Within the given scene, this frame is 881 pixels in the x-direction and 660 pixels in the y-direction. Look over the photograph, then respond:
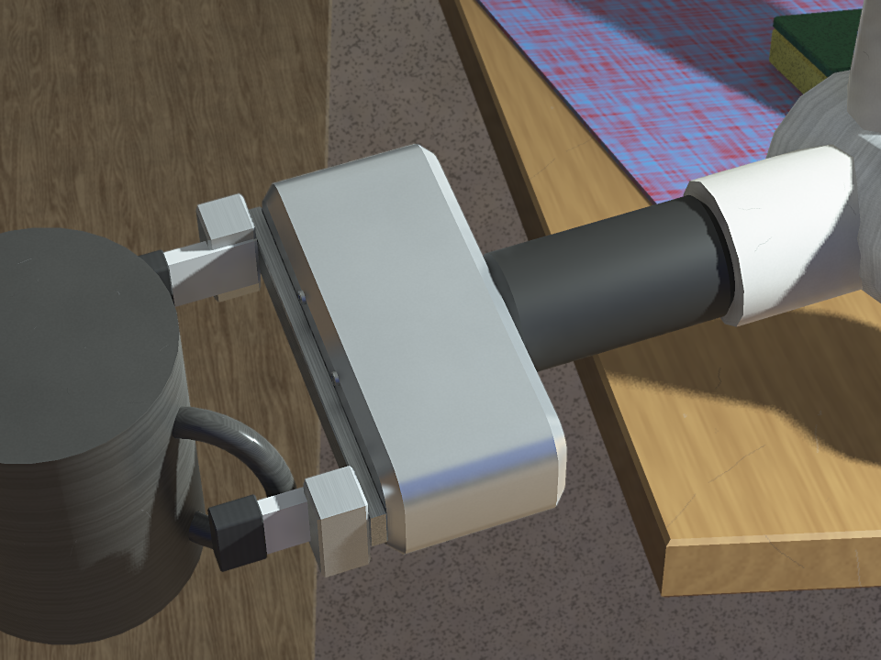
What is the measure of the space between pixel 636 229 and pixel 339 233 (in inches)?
3.81

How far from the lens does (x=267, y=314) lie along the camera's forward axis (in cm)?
310.1

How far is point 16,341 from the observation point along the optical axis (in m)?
0.801

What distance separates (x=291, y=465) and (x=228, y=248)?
6.407 feet

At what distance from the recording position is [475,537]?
89.61 inches

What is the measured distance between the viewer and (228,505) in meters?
0.814

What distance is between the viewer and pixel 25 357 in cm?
79.8

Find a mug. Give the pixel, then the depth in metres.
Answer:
(99, 441), 0.780 metres

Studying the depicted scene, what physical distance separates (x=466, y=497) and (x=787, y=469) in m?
0.284

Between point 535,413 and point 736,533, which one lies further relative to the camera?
point 736,533

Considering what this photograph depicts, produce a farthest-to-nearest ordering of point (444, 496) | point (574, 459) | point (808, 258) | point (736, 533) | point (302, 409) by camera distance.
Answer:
point (302, 409) > point (574, 459) > point (736, 533) > point (808, 258) > point (444, 496)

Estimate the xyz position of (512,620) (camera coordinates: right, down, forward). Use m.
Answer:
(0.063, 0.254, 2.325)

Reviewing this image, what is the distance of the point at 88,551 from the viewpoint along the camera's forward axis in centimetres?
81.9

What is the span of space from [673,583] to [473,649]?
1317 millimetres

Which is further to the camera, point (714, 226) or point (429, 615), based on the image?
point (429, 615)

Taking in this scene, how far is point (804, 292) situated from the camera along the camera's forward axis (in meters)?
0.877

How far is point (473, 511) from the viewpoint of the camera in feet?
2.714

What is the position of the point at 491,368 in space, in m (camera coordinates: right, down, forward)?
(0.016, 0.012, 0.832)
